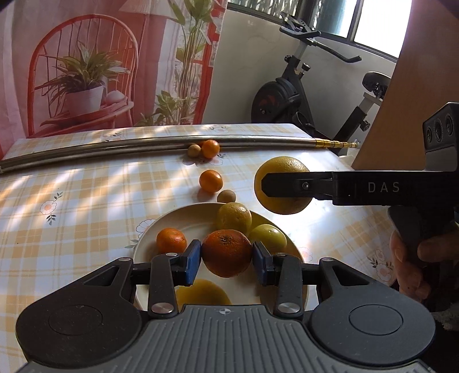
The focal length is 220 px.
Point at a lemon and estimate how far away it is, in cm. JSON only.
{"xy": [271, 237], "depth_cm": 23.3}
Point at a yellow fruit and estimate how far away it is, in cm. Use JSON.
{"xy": [233, 215], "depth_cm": 24.9}
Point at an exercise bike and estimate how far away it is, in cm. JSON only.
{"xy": [281, 101], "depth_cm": 121.2}
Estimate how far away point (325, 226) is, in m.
0.328
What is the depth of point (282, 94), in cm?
119.8
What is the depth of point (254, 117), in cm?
147.9
